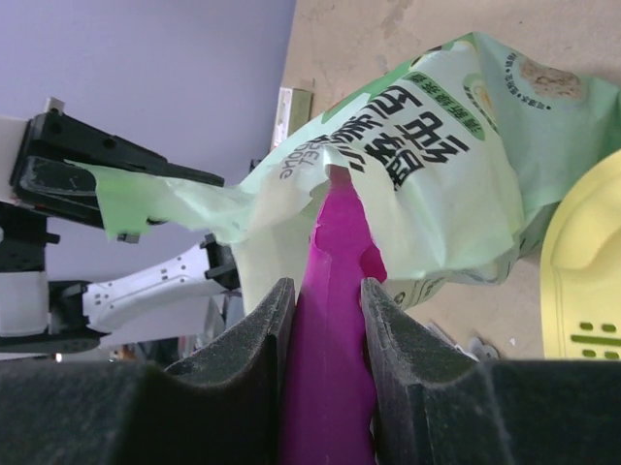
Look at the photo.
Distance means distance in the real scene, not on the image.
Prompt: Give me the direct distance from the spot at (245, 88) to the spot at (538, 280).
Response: Close to 0.635 m.

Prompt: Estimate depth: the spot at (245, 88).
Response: I'd say 0.789 m.

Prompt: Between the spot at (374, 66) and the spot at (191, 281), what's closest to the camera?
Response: The spot at (374, 66), by the look of it.

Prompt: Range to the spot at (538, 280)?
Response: I'd estimate 0.315 m.

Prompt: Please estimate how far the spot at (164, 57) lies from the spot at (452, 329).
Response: Around 0.621 m.

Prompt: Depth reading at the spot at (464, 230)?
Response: Maybe 0.195 m.

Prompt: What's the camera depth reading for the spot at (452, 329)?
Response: It's roughly 0.396 m from the lens.

